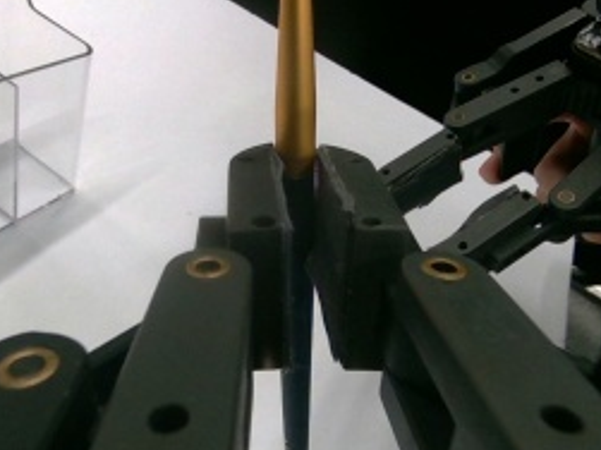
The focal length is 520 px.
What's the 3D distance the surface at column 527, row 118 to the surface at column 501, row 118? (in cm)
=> Somewhere around 1.3 cm.
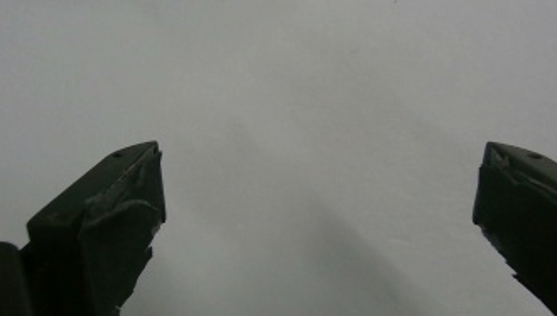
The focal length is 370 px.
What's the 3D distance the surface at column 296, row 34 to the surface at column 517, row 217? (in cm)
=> Somewhere around 15.6 cm.
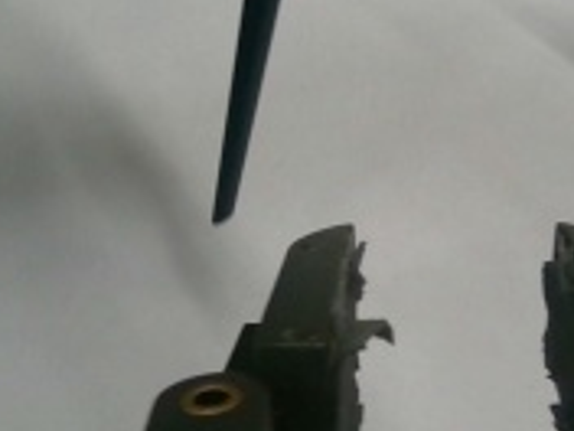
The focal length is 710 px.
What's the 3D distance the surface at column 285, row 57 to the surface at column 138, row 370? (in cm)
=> Somewhere around 15.0 cm.
